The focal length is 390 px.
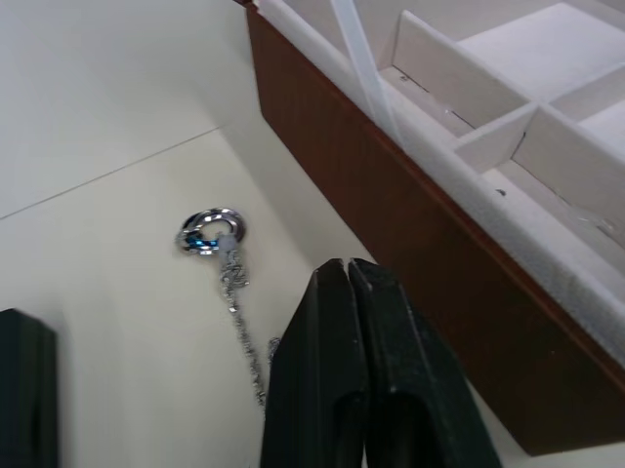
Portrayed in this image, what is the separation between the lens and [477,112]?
172 mm

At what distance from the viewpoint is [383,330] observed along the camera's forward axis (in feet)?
0.211

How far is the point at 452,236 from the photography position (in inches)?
3.74

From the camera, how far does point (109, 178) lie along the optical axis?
0.176m

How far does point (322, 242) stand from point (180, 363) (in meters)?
0.066

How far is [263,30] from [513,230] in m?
0.116

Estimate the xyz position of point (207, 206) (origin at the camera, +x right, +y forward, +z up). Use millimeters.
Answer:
(-44, 163, 11)

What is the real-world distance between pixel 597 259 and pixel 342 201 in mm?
95

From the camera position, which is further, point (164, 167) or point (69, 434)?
point (164, 167)

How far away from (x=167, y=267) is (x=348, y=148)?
0.265 ft

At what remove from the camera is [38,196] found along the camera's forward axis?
0.172 metres

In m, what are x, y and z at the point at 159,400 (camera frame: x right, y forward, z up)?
(-0.047, 0.119, -0.052)

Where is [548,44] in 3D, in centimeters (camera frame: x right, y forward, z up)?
(13.1, 21.2, 10.5)

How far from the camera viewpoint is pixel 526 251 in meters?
0.081

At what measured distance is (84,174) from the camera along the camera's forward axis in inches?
7.04

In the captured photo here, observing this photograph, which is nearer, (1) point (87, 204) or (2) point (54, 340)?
(2) point (54, 340)

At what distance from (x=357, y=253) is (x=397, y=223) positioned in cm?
3.4

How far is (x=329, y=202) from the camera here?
0.531ft

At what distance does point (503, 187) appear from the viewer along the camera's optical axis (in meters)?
0.156

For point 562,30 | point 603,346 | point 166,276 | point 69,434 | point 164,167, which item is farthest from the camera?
point 562,30

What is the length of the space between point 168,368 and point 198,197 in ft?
0.238

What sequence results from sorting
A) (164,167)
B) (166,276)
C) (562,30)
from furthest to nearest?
(562,30) > (164,167) > (166,276)

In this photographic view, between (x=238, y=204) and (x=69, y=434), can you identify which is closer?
(x=69, y=434)
